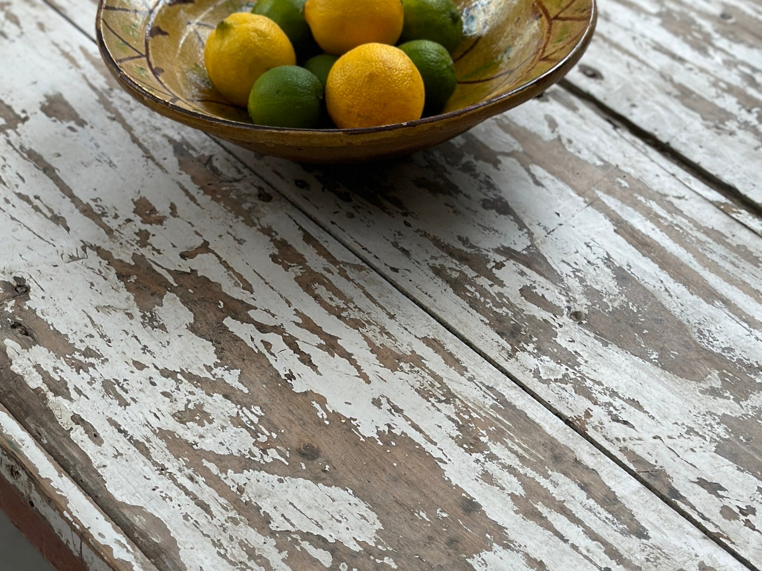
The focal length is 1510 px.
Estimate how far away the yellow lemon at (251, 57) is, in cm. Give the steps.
Edge pixels: (213, 86), (281, 28)
True size ≈ 5.8 cm
Size in the image = √((281 − 213)² + (86 − 28)²) = 89 px
Depth = focal length × true size ÷ size in the image = 1510 × 5.8 ÷ 89 = 98.4 cm
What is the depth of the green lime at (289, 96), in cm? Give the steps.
Edge pixels: (249, 96), (323, 96)
True size ≈ 4.7 cm
Size in the image = 323 − 249 = 74 px
Depth = focal length × true size ÷ size in the image = 1510 × 4.7 ÷ 74 = 95.9 cm
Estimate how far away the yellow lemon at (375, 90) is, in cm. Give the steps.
Edge pixels: (325, 86), (424, 87)
True size ≈ 6.2 cm
Size in the image = √((424 − 325)² + (87 − 86)²) = 99 px
Depth = focal length × true size ÷ size in the image = 1510 × 6.2 ÷ 99 = 94.6 cm
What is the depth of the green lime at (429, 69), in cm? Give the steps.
Edge pixels: (413, 39), (440, 112)
True size ≈ 5.0 cm
Size in the image = √((440 − 413)² + (112 − 39)²) = 78 px
Depth = focal length × true size ÷ size in the image = 1510 × 5.0 ÷ 78 = 96.8 cm
